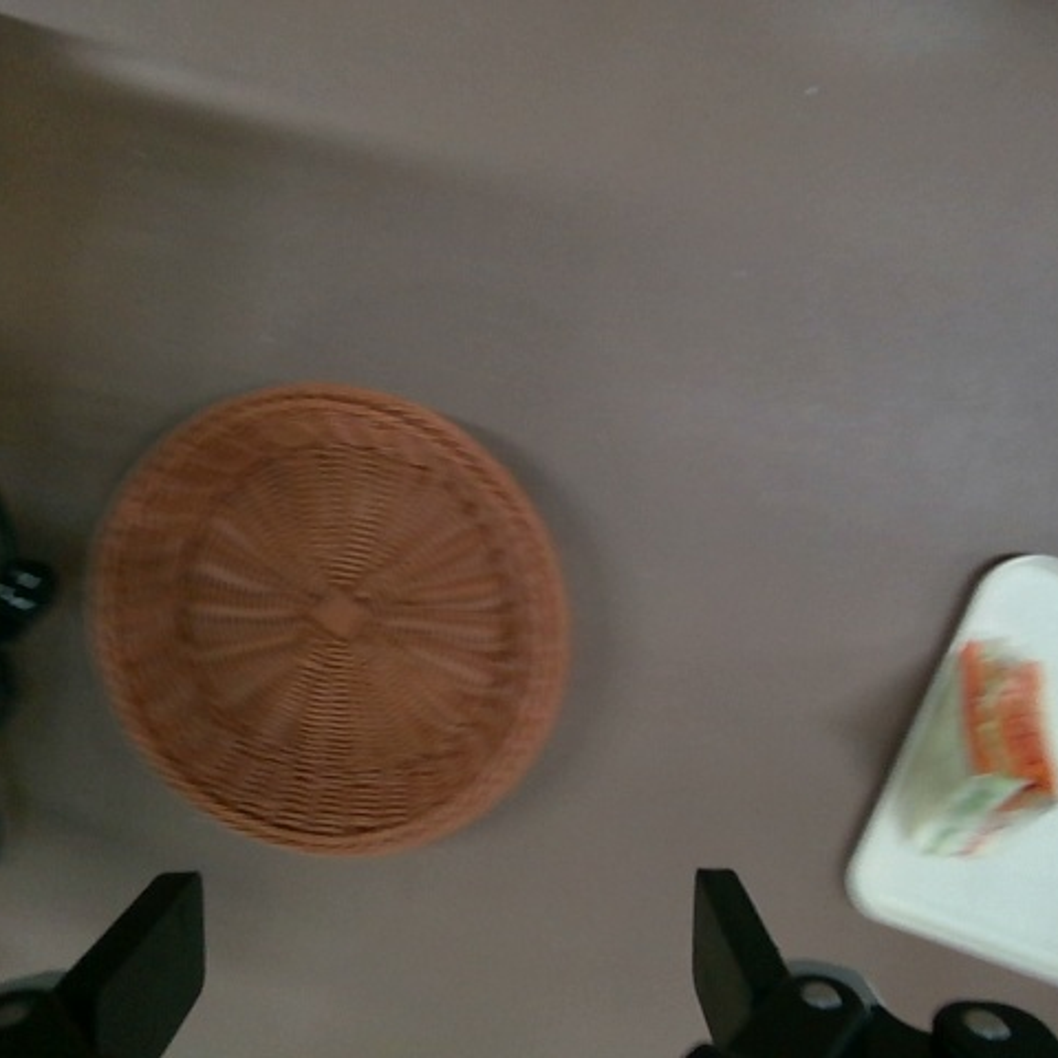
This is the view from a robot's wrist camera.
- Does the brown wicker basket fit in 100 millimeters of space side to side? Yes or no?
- No.
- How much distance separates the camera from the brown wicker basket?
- Roughly 552 millimeters.
